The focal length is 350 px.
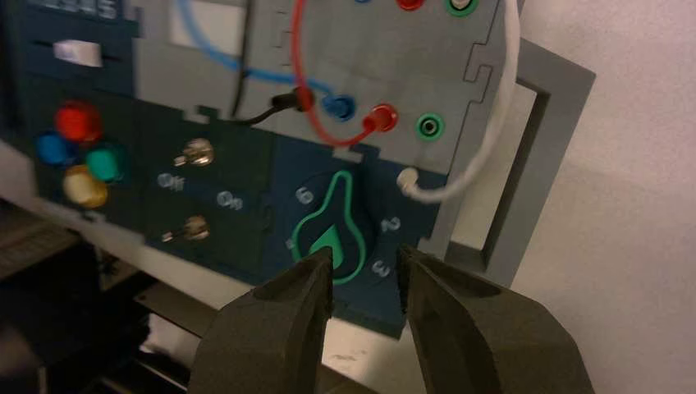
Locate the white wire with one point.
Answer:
(503, 107)

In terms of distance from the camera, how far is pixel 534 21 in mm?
211

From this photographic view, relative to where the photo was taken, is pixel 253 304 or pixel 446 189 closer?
pixel 253 304

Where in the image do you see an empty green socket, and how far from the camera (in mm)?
(431, 125), 171 mm

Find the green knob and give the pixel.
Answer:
(331, 238)

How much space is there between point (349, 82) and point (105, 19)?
16.0cm

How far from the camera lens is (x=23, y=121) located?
0.258 metres

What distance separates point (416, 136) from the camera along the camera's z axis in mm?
175

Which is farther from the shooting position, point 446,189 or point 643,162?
point 643,162

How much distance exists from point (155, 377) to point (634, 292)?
1.617 feet

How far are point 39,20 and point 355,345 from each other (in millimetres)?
346

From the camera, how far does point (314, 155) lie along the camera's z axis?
0.195 m

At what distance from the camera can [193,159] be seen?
0.221 m

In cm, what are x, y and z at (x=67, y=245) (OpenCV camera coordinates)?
(-25.8, 4.3, 32.4)

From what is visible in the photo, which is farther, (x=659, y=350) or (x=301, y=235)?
(x=659, y=350)

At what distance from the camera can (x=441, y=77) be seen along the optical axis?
163 millimetres

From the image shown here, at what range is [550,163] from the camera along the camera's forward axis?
0.160 m

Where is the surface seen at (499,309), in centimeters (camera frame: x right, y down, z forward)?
(3.6, 2.6, 8.0)

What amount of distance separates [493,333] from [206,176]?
0.197 metres

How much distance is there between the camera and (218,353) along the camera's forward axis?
7.0cm
